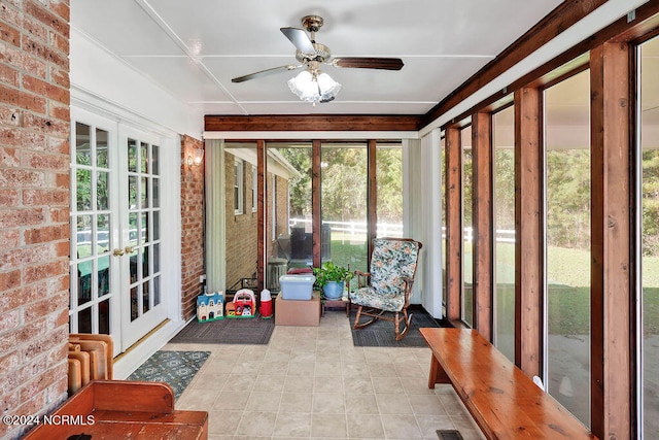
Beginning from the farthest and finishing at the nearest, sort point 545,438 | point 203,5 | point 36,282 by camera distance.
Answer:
point 203,5 > point 545,438 > point 36,282

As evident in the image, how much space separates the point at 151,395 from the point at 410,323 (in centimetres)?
313

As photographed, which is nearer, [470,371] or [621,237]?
[621,237]

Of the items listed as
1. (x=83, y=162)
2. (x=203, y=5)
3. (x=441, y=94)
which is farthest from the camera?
(x=441, y=94)

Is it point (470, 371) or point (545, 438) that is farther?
point (470, 371)

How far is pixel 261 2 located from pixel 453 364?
8.07 feet

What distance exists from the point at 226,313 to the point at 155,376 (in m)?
1.52

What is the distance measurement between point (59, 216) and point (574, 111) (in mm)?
2828

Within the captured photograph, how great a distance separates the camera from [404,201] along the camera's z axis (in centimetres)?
467

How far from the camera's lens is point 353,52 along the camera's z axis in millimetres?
2600

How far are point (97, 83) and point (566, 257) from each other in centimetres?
348

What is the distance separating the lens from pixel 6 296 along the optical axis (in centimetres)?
113

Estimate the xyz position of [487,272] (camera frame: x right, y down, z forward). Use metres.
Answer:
(1.45, 0.48, 3.16)

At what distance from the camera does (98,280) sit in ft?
9.09

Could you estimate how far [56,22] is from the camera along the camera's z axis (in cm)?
134

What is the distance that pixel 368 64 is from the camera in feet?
7.00

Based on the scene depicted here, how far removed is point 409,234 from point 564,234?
245 centimetres

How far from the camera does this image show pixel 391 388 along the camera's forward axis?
2639 mm

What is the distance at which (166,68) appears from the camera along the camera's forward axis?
2.94 meters

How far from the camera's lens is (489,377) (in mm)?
2010

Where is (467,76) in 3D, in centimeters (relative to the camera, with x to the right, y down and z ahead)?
(127, -131, 314)

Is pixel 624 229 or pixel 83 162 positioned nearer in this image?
pixel 624 229

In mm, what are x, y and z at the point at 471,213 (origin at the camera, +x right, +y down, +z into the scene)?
(1452, -63, 3525)
